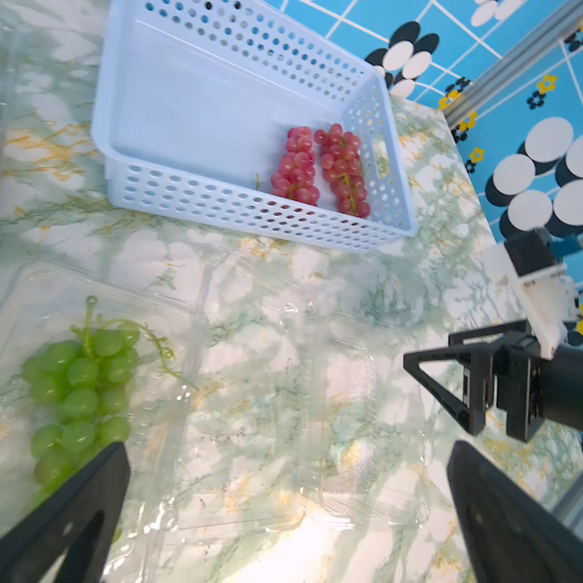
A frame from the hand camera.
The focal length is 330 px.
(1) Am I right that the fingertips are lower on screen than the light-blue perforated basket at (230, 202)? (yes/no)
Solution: Yes.
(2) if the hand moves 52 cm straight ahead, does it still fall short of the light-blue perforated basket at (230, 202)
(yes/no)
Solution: No.
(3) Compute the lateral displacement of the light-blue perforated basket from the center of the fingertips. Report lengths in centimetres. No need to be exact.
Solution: Left: 5 cm.
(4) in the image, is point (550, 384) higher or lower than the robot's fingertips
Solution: Higher.
